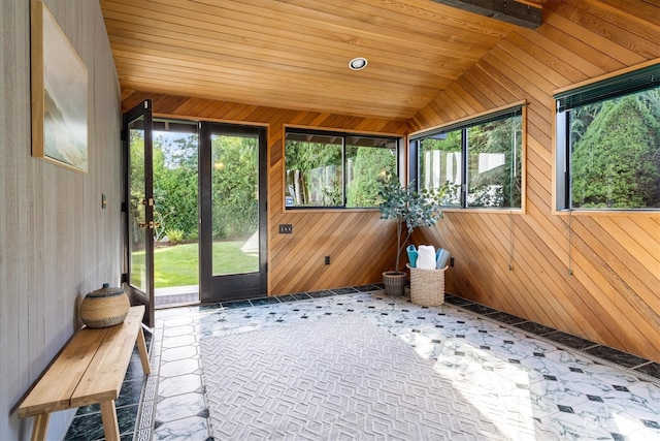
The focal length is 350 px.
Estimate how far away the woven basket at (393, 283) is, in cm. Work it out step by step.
Edge pixels: (394, 270), (394, 296)
Real size ≈ 31.8 cm
Apparent size = 296 - 270 = 26 px
Distance from the camera = focal length × real size / apparent size = 350 × 31.8 / 26 = 428.1 cm
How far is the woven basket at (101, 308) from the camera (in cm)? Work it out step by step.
Edge pixels: (80, 305), (130, 305)
Real size ≈ 27.8 cm
Apparent size = 130 - 80 = 50 px
Distance from the camera = focal length × real size / apparent size = 350 × 27.8 / 50 = 194.6 cm
